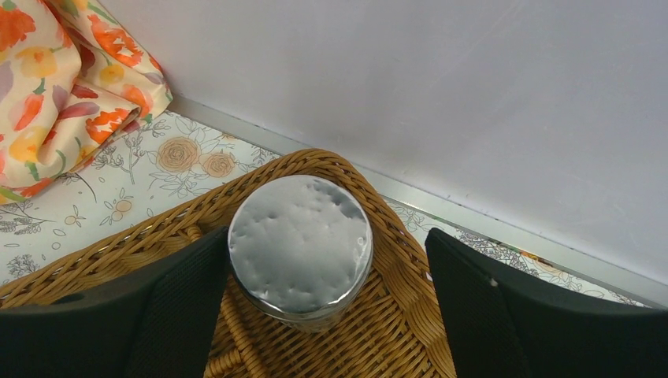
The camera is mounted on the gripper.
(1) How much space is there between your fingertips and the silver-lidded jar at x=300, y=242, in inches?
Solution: About 1 in.
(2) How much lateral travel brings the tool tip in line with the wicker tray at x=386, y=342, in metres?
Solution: 0.04 m to the right, more or less.
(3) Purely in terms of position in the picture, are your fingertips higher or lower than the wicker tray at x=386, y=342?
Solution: The fingertips are higher in the picture.
